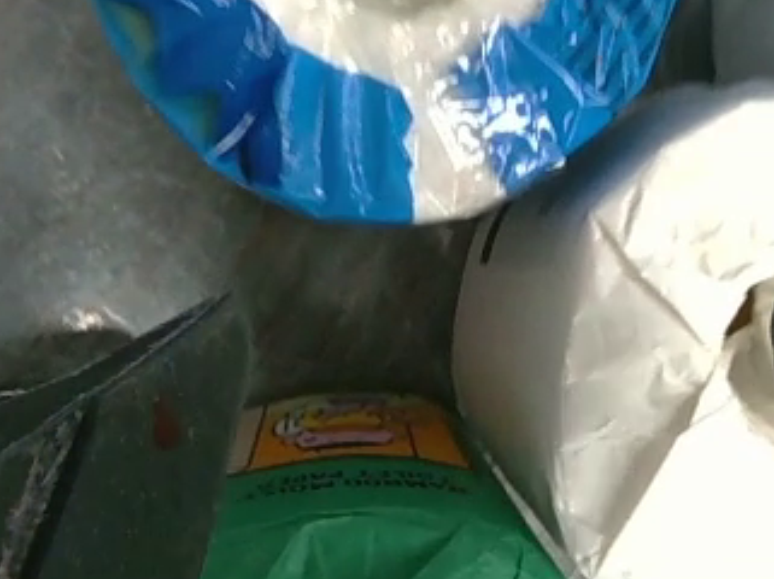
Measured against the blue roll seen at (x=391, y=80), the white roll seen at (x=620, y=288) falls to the right in the image.
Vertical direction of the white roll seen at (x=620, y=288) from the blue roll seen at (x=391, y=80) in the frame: down
